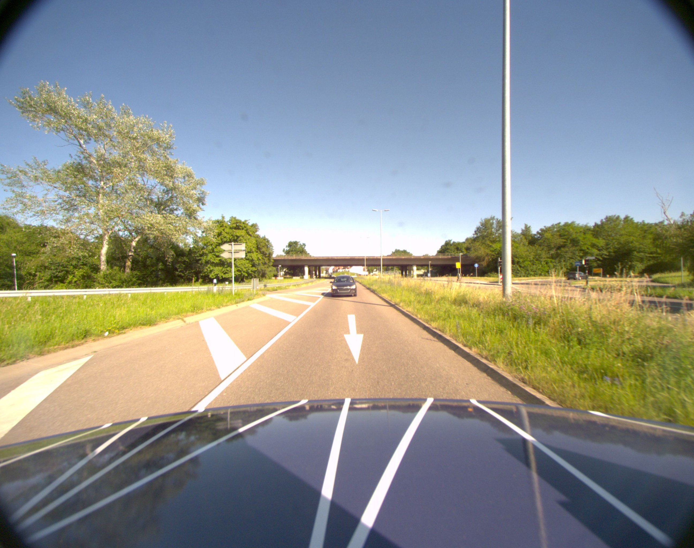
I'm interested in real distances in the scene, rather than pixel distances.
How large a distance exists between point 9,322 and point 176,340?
387 cm

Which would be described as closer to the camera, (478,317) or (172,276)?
(478,317)

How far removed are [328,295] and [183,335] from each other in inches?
493

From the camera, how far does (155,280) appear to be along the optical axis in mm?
37023

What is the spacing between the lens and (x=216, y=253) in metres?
34.2

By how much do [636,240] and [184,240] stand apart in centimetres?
9109

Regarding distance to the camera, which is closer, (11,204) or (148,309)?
(148,309)

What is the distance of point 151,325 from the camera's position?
732 cm

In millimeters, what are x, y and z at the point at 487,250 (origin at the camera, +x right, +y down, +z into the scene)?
(37296, -6913, 65258)

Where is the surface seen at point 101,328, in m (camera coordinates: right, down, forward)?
(-6.75, 1.40, 6.66)

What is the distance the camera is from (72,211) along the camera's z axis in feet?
71.8

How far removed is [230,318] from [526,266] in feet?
227

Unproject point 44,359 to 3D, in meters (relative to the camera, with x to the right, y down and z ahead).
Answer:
(-5.96, 1.62, 4.79)

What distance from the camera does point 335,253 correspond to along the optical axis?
74.5 meters

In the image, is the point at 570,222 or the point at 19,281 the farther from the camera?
the point at 570,222

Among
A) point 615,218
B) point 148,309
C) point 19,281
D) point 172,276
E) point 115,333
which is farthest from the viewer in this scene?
point 615,218

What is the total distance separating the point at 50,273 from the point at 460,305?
42.8 metres

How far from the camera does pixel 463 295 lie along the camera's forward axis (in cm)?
978

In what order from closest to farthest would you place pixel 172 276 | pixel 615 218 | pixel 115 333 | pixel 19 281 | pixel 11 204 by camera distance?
pixel 115 333, pixel 11 204, pixel 19 281, pixel 172 276, pixel 615 218

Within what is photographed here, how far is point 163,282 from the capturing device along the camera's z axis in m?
37.8

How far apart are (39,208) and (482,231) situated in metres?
81.8

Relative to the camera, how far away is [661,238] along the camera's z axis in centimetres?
2795

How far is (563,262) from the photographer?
58672 millimetres
